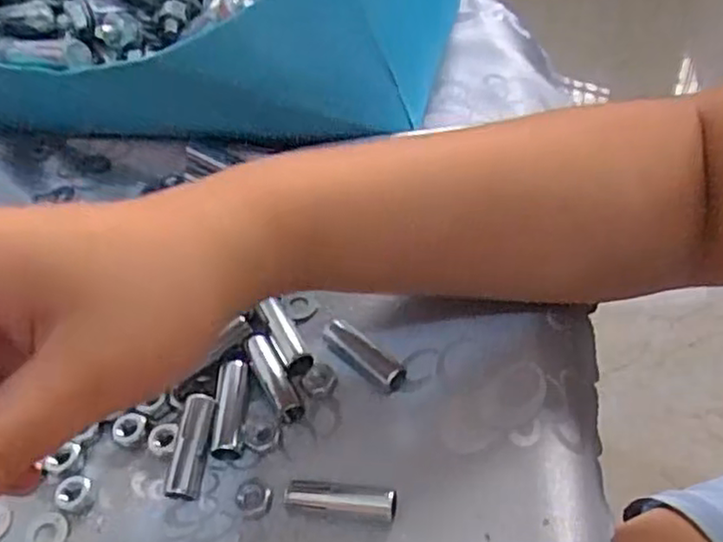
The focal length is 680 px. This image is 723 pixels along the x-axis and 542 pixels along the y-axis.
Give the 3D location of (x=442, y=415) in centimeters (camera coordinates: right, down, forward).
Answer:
(3.2, 5.6, 25.7)

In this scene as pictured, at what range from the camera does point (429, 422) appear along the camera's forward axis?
256mm

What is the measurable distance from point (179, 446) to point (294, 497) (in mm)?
49

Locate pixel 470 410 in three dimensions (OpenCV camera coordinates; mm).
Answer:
(43, 55, 256)

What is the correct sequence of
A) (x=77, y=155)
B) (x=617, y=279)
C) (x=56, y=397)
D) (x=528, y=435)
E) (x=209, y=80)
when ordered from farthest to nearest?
(x=77, y=155) → (x=209, y=80) → (x=617, y=279) → (x=528, y=435) → (x=56, y=397)

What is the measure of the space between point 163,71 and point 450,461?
7.64 inches

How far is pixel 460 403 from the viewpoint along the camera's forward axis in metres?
0.259

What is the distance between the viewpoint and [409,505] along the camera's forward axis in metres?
0.234

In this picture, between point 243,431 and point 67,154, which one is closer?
point 243,431

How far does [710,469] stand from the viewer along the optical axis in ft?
3.194

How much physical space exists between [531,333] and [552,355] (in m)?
0.013

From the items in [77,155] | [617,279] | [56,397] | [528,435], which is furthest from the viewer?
[77,155]

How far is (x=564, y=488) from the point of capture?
23.2 cm

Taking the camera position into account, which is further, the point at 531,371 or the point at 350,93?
the point at 350,93

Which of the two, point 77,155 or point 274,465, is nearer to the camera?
point 274,465

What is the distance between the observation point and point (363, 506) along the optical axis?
229mm

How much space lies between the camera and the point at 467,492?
0.234 meters

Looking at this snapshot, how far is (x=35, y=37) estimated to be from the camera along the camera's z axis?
323 millimetres

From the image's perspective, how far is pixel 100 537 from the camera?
0.806 feet

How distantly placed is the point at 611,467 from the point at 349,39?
2.910 feet

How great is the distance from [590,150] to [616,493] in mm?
858

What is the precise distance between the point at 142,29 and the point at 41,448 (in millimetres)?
199

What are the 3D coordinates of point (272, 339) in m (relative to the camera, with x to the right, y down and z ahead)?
(-0.035, 0.029, 0.281)
